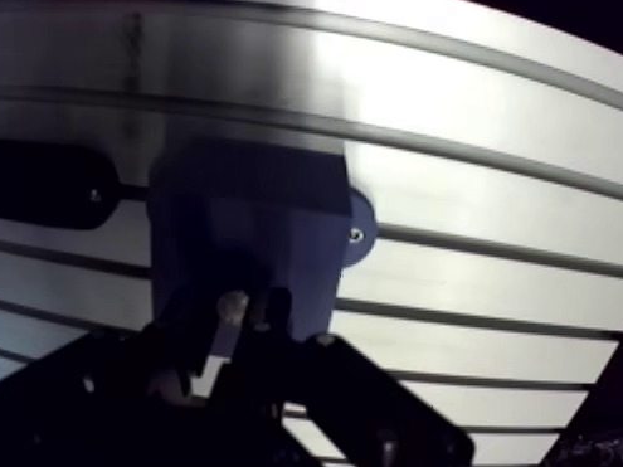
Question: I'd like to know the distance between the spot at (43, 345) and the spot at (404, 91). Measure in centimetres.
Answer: approx 29.1 centimeters

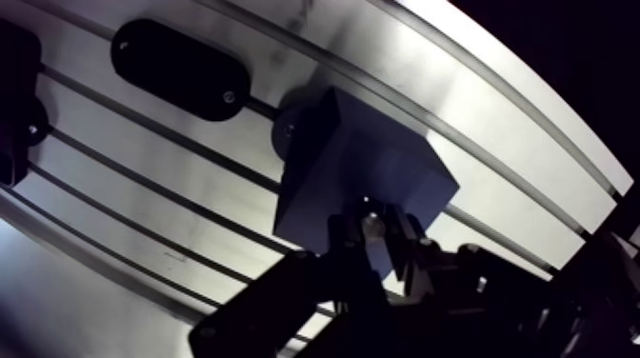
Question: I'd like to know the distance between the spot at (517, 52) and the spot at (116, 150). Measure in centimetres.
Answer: approx 30.9 centimeters

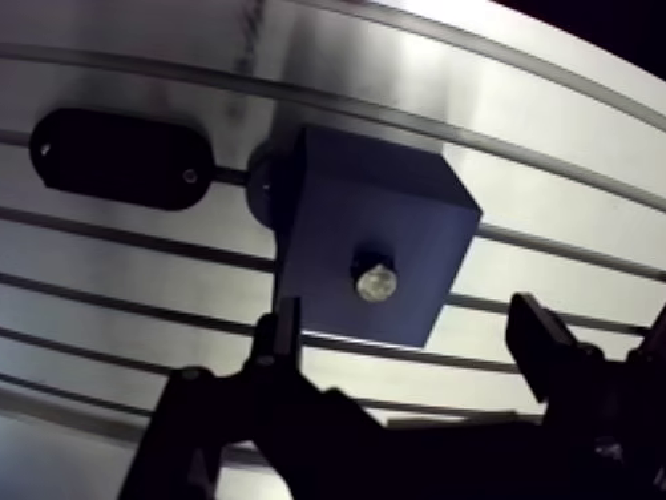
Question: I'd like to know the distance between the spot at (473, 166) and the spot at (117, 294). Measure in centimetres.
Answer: approx 22.5 centimeters

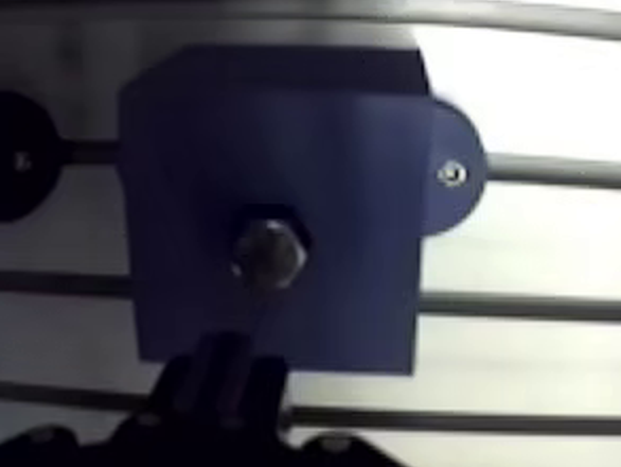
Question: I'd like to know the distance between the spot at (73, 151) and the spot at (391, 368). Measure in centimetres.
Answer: approx 13.9 centimeters

